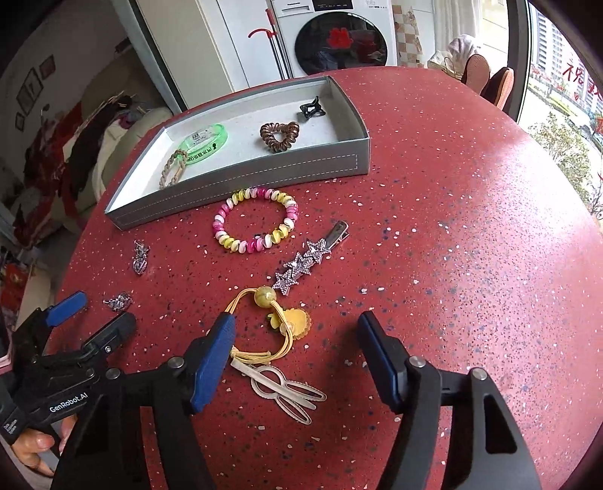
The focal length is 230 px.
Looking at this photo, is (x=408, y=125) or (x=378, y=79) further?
(x=378, y=79)

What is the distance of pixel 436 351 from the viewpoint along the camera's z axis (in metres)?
0.105

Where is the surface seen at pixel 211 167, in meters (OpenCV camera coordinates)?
(-0.095, -0.102, 0.236)

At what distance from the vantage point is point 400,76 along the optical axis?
0.315 meters

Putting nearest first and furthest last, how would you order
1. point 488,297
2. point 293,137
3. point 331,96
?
1. point 488,297
2. point 293,137
3. point 331,96

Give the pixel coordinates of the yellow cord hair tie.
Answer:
(263, 323)

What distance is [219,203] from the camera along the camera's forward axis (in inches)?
8.06

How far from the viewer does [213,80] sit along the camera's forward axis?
779mm

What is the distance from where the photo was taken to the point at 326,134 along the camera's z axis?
8.82 inches

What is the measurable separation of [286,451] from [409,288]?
11.9 centimetres

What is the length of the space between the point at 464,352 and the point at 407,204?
0.369 feet

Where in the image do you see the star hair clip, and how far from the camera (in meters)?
[305, 259], 0.144 meters

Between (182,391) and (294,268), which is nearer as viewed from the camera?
(182,391)

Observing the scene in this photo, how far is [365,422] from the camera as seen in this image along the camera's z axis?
95 mm

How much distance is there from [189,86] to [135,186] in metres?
0.931

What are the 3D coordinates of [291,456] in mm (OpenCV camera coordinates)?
(-2, 108, 92)

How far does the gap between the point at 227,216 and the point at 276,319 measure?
105 mm

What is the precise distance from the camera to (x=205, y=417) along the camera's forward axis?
111mm

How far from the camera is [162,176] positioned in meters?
0.245
